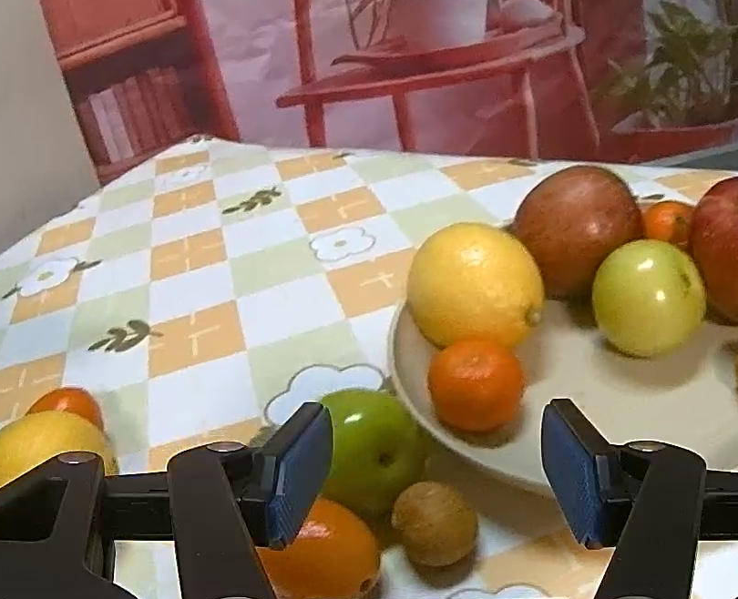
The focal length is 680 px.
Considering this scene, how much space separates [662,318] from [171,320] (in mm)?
271

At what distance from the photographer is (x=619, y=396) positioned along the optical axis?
25.6cm

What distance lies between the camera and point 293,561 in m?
0.197

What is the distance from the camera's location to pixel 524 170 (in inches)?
18.48

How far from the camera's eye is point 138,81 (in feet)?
2.741

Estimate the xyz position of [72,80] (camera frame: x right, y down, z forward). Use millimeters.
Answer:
(-402, -283, 814)

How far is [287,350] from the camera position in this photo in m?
0.340

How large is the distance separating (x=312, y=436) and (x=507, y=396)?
0.138 metres

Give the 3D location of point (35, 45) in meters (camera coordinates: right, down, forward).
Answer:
(-0.606, -0.437, 1.047)

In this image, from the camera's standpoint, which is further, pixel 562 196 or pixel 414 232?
pixel 414 232

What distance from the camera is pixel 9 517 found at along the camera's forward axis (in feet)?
0.254

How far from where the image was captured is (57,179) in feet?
3.850

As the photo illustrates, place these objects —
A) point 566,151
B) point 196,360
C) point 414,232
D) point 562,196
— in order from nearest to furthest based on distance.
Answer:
point 562,196 < point 196,360 < point 414,232 < point 566,151

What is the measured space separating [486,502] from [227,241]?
29.3 cm

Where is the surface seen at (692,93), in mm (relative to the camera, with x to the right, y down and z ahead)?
(539, -344, 1010)

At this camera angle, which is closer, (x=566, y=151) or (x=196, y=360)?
(x=196, y=360)

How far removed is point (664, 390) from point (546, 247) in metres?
0.080

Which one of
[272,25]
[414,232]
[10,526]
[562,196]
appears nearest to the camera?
[10,526]

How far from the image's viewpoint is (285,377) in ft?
1.061

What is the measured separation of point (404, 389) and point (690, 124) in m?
1.000

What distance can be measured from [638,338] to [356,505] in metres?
0.125

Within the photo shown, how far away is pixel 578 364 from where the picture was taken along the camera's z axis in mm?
277

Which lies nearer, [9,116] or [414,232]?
[414,232]
